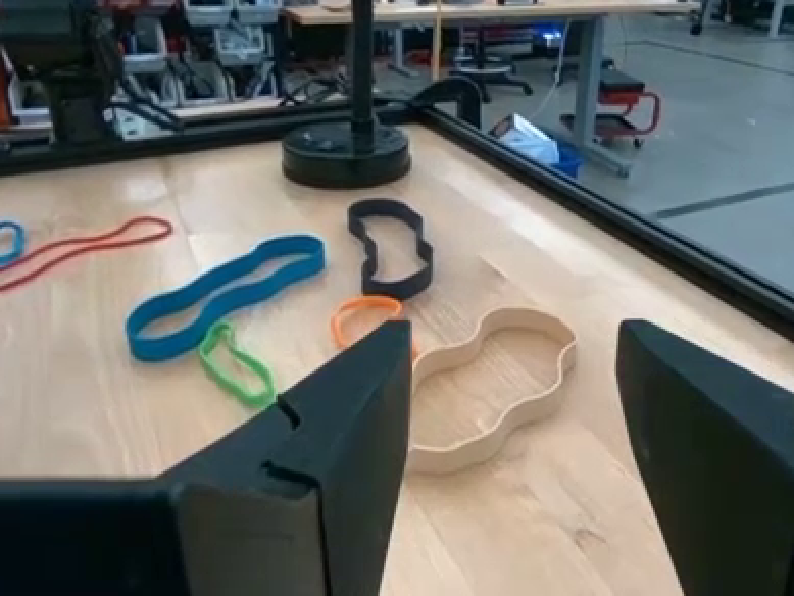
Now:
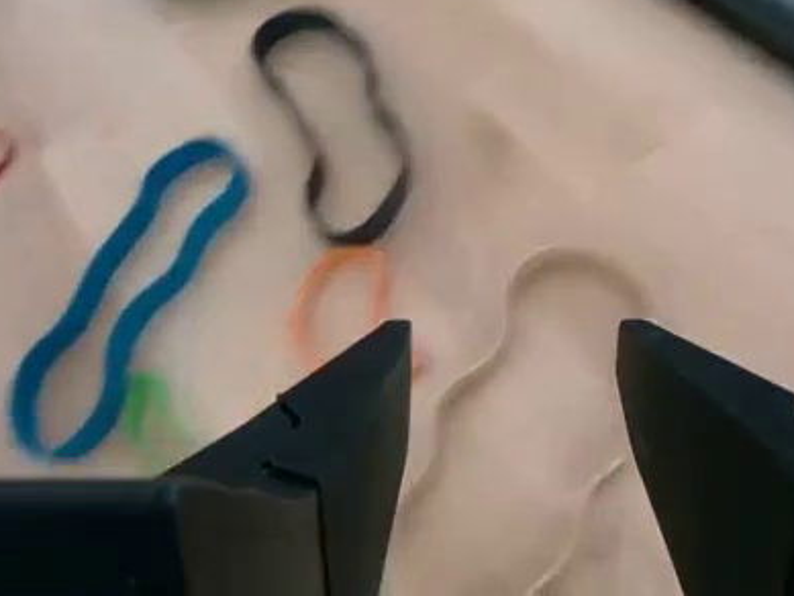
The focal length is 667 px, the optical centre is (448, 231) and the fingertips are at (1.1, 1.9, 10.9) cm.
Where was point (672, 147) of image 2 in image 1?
[604, 295]
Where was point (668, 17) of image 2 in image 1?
[612, 247]
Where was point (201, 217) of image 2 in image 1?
[287, 266]
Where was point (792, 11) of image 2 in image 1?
[695, 250]
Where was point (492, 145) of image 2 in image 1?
[490, 277]
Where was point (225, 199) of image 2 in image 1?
[306, 263]
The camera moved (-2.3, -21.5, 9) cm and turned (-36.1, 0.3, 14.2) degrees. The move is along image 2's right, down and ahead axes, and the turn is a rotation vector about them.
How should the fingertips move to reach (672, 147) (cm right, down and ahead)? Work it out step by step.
In image 1: (604, 295)
Lens distortion: small
Corrected for the turn = (604, 295) rotated by (36.1, -0.3, -14.2) degrees = (581, -210)
Shift in y = -210 − 147 = -357 px
Pixels from centre = -210 − 231 = -441 px
Depth = (focal length × move down − pixels from centre × move ahead) ÷ shift = (667 × (-21.5) − (-441) × 9) ÷ (-357) = (-14340.5 − (-3969)) ÷ (-357) = -10371.5 ÷ (-357) = 29.1 cm
Right of the camera = (x − centre x) × depth ÷ focal length = (672 − 448) × 29.1 ÷ 667 = 9.8 cm
Down from the camera = (y − centre y) × depth ÷ focal length = (147 − 231) × 29.1 ÷ 667 = -3.7 cm
Offset = (right, down, depth) − fingertips = (9.8, -3.7, 29.1) − (1.1, 1.9, 10.9) = (8.7, -5.6, 18.2) cm
Between the fingers? no
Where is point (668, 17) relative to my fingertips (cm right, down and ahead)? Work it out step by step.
In image 1: (612, 247)
Lens distortion: small
Corrected for the turn = (612, 247) rotated by (36.1, -0.3, -14.2) degrees = (584, -283)
Shift in y = -283 − 17 = -300 px
Pixels from centre = -283 − 231 = -514 px
Depth = (focal length × move down − pixels from centre × move ahead) ÷ shift = (667 × (-21.5) − (-514) × 9) ÷ (-300) = (-14340.5 − (-4626)) ÷ (-300) = -9714.5 ÷ (-300) = 32.4 cm
Right of the camera = (x − centre x) × depth ÷ focal length = (668 − 448) × 32.4 ÷ 667 = 10.7 cm
Down from the camera = (y − centre y) × depth ÷ focal length = (17 − 231) × 32.4 ÷ 667 = -10.4 cm
Offset = (right, down, depth) − fingertips = (10.7, -10.4, 32.4) − (1.1, 1.9, 10.9) = (9.6, -12.3, 21.5) cm
Between the fingers? no
